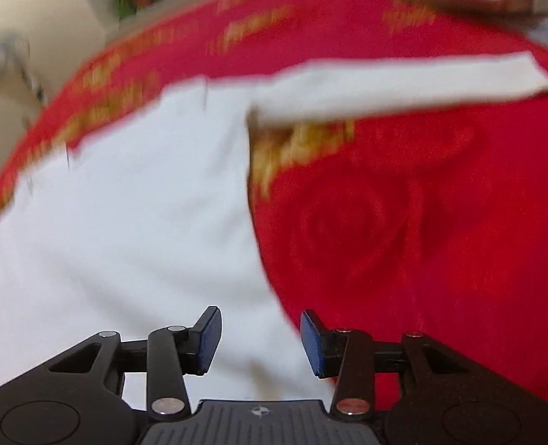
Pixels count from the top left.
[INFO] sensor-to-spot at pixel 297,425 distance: 50 millimetres
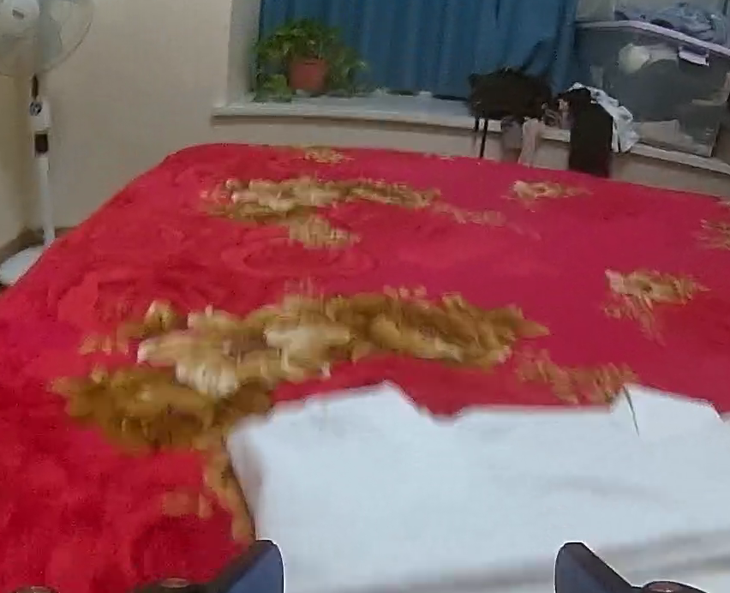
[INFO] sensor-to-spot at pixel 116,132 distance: 2033 millimetres
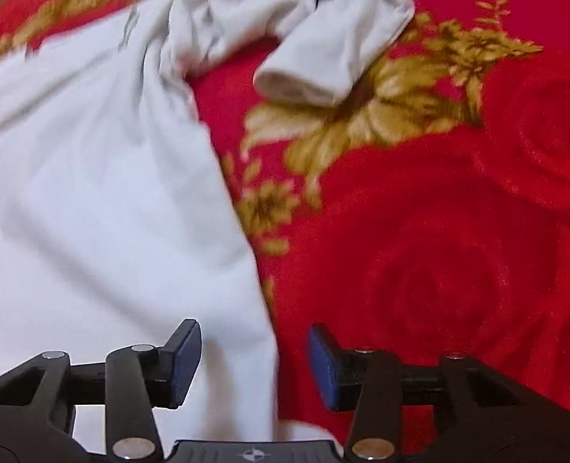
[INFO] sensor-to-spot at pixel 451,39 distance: 251 millimetres
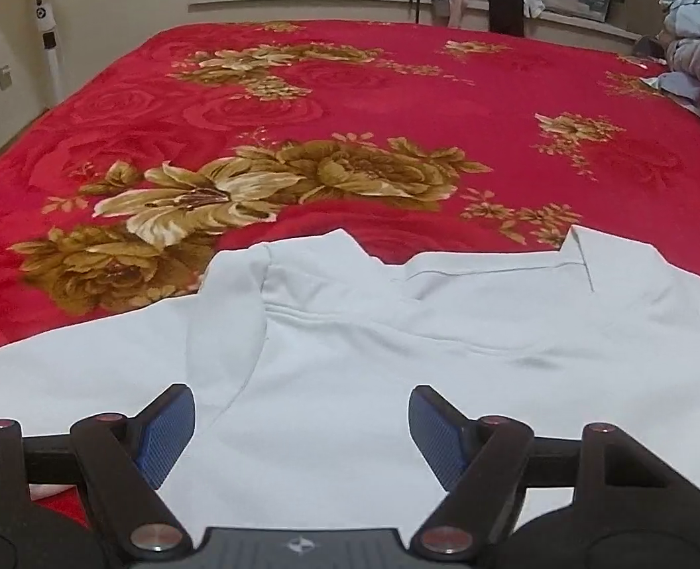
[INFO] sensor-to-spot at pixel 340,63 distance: 948 millimetres
